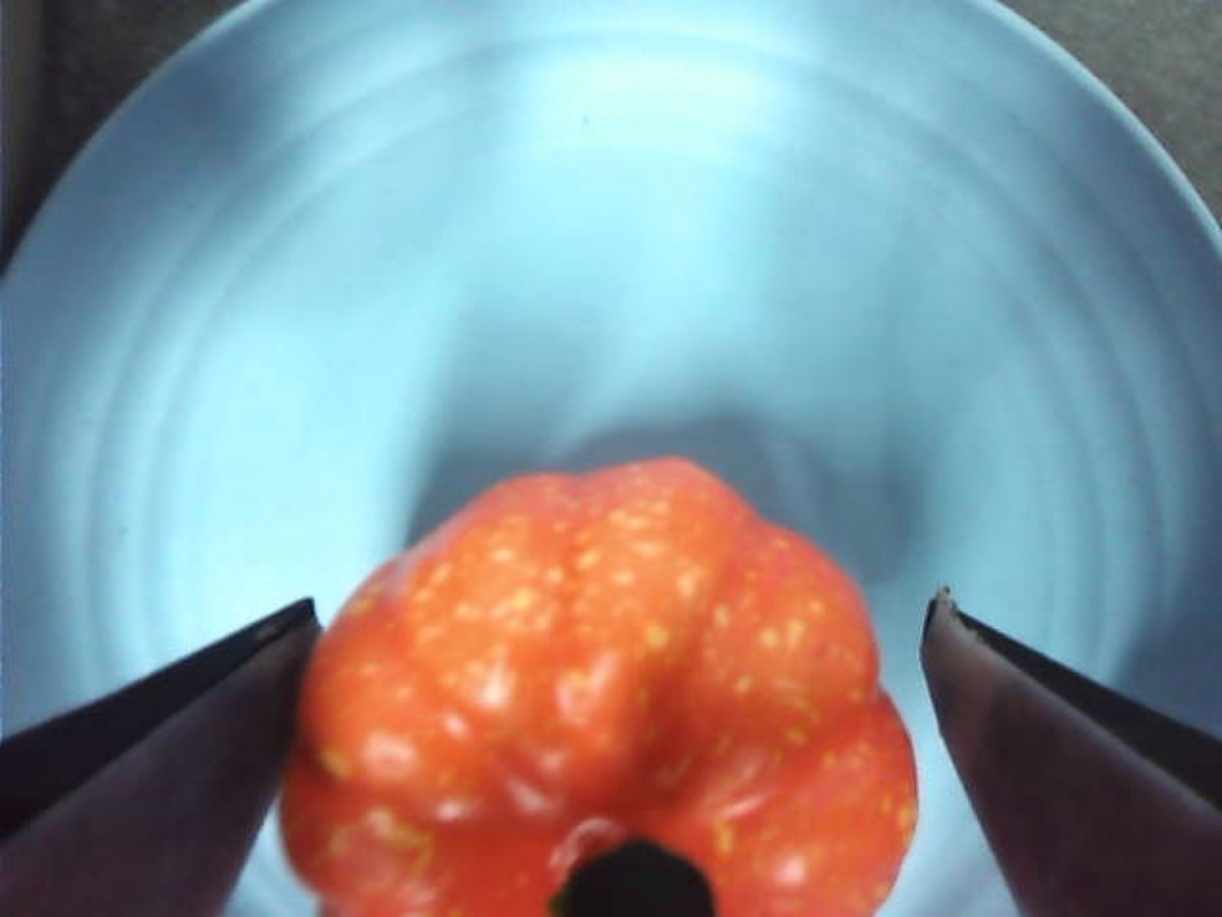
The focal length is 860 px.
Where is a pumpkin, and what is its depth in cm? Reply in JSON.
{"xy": [602, 709], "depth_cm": 9.2}
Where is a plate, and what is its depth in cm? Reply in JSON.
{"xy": [575, 251], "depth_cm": 14.8}
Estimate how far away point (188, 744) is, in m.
0.095
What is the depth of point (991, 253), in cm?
13.7
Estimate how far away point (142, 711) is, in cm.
9.2
